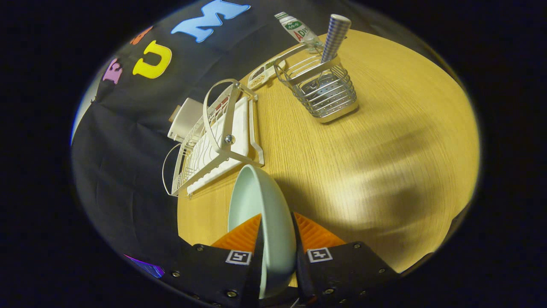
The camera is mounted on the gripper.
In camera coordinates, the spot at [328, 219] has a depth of 14.4 cm.
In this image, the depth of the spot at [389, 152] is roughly 12.3 cm.
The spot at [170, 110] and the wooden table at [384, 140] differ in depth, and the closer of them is the wooden table at [384, 140].
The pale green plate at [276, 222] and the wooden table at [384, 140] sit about 15.6 cm from each other.
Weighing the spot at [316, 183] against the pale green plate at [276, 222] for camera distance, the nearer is the pale green plate at [276, 222].
